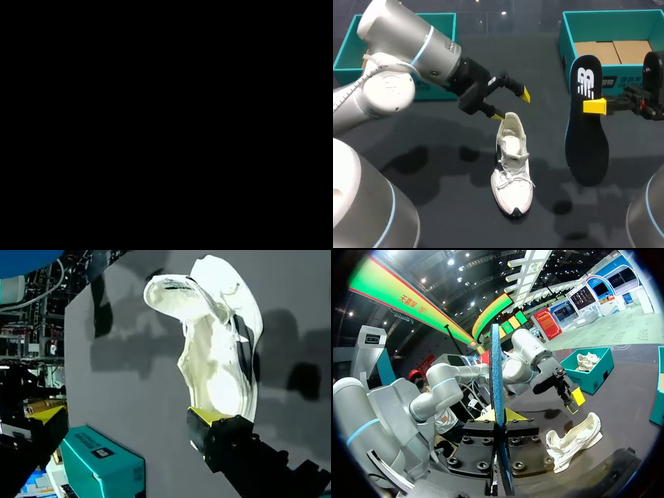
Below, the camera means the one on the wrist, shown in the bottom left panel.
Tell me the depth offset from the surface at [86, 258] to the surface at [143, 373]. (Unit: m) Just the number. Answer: -1.67
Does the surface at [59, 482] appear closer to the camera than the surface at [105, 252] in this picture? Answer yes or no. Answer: no
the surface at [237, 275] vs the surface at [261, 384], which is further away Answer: surface at [261, 384]
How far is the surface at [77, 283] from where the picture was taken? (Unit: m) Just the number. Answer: 2.18
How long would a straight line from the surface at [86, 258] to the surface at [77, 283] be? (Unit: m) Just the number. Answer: 0.50
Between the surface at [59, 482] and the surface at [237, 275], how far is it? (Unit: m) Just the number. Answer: 5.64
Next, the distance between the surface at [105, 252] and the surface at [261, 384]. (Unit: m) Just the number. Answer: 2.53
